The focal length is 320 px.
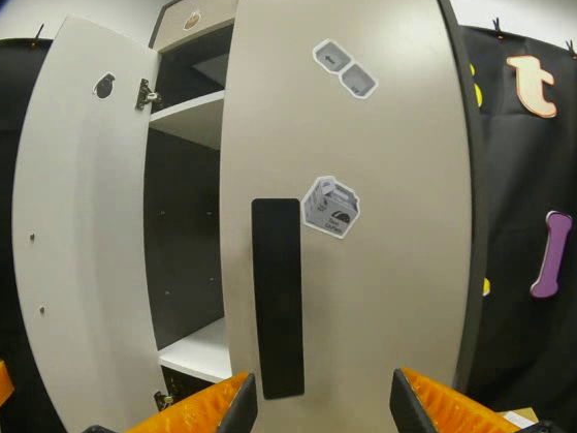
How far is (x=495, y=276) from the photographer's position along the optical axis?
0.721 metres

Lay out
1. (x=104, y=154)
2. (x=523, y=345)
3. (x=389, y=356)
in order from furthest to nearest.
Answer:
(x=523, y=345)
(x=104, y=154)
(x=389, y=356)

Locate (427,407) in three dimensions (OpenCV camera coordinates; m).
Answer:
(0.054, 0.082, 0.090)

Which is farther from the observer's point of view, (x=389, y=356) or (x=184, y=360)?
(x=184, y=360)

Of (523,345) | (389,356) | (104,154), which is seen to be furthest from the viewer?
(523,345)

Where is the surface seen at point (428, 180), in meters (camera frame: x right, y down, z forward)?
(0.134, -0.045, 0.282)

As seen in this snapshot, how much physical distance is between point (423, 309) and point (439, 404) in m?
0.199

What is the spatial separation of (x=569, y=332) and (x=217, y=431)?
109.5 cm

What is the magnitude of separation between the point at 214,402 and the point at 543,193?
98.0 cm

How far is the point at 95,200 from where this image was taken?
1.327ft

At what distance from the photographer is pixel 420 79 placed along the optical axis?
0.942ft

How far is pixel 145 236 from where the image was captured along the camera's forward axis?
1.678 feet

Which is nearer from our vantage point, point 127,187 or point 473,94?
point 473,94

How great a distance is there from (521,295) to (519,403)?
18.42 inches

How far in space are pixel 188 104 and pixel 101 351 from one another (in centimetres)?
46.6

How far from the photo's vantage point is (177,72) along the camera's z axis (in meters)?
0.574

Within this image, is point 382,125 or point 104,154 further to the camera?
point 104,154

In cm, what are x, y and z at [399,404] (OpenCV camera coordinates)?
(4.9, 9.3, 10.8)

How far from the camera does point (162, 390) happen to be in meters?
0.459

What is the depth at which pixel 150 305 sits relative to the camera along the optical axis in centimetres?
49.6

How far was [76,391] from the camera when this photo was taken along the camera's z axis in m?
0.293

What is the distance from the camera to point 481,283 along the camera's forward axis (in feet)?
0.905

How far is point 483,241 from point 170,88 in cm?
63.2
